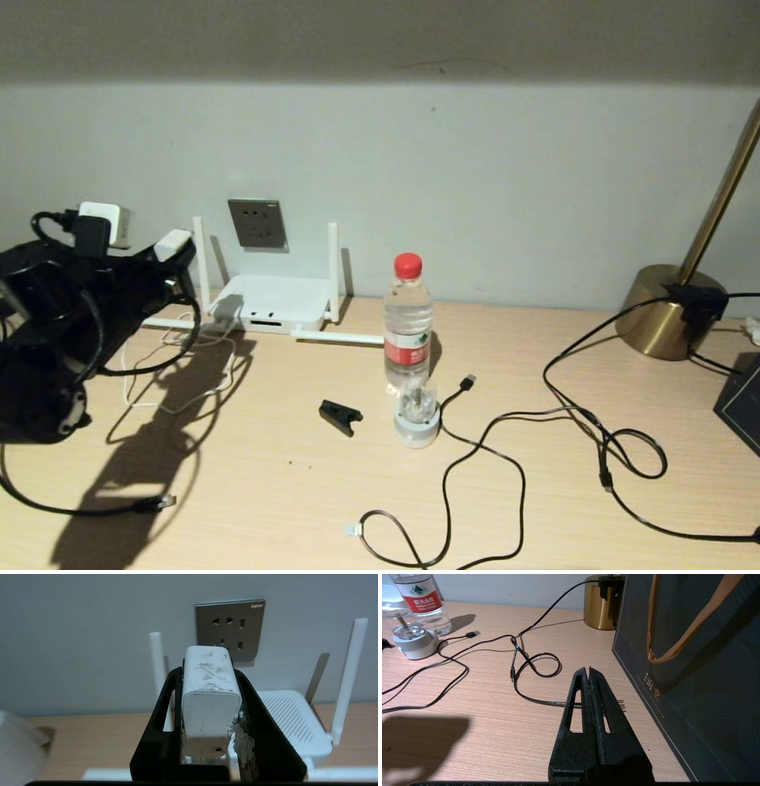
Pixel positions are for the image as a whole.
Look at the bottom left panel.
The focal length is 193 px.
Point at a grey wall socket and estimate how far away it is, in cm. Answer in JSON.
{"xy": [230, 629], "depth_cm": 24.4}
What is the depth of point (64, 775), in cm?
30.1
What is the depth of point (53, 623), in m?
0.265
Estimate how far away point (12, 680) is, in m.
0.323
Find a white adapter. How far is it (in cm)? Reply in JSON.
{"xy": [209, 697], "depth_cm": 8.8}
